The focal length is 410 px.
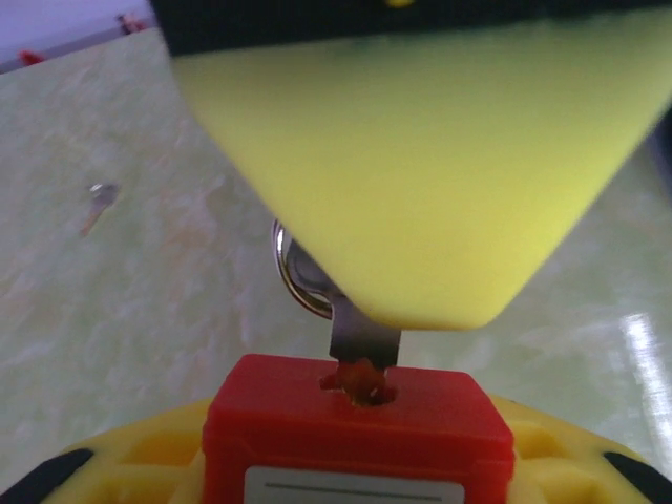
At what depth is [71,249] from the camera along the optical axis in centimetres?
34.2

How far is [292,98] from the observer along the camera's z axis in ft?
0.097

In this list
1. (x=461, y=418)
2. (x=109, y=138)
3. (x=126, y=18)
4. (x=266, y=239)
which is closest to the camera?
(x=461, y=418)

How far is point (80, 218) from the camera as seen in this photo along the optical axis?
0.358m

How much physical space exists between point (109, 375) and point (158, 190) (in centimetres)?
15.3

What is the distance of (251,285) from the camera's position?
0.272m

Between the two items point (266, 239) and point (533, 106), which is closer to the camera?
point (533, 106)

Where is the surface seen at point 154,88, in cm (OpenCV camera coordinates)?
(-18.9, -17.0, 42.6)

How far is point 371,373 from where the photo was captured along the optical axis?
0.208 feet

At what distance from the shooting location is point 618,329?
197mm

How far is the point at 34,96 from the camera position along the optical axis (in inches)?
19.65

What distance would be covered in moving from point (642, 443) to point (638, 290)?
72mm

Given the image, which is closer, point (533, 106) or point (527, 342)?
point (533, 106)

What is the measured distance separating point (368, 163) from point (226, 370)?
0.786 ft

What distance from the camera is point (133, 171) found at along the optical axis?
1.209 feet

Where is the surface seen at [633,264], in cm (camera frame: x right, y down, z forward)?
(15.3, 0.6, 21.0)

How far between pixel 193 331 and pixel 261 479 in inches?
9.15

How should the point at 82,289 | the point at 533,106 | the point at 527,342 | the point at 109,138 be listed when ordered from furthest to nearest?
the point at 109,138, the point at 82,289, the point at 527,342, the point at 533,106

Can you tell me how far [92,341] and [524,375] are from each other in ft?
0.909

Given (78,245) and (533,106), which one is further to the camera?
(78,245)

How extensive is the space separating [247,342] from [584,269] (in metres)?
0.194

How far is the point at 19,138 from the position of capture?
46.0 centimetres

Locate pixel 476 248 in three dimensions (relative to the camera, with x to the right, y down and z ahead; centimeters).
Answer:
(1.2, 0.0, 3.6)
